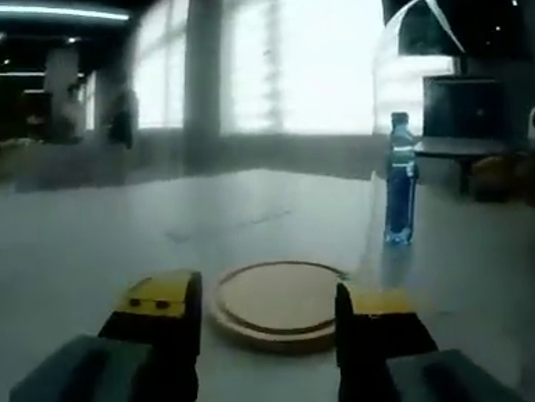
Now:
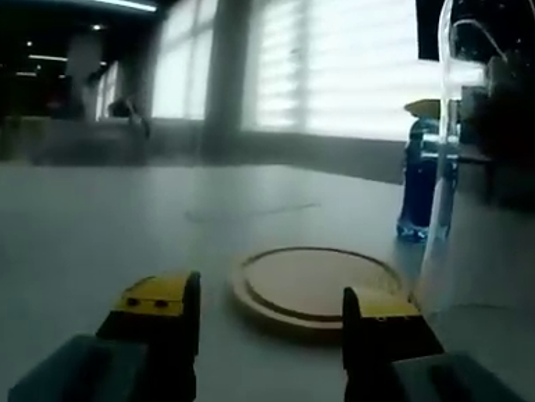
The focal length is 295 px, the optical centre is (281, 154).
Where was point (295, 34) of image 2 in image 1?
[267, 35]
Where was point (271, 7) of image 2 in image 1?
[242, 10]
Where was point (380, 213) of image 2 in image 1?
[351, 218]
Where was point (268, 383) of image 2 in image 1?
[243, 392]
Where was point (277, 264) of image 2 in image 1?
[250, 282]
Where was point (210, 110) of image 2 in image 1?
[188, 117]
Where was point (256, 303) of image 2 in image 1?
[232, 323]
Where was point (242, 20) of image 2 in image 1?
[214, 24]
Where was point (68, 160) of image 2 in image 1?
[53, 183]
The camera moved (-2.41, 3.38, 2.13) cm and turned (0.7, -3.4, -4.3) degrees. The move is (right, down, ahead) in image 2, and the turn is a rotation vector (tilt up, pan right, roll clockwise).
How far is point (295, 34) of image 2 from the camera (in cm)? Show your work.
In image 1: (267, 35)
Lens distortion: too large to triangulate
Estimated depth ~ 200.3 cm
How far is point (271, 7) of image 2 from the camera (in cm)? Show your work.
In image 1: (242, 10)
Lens distortion: too large to triangulate
Estimated depth ~ 218.6 cm
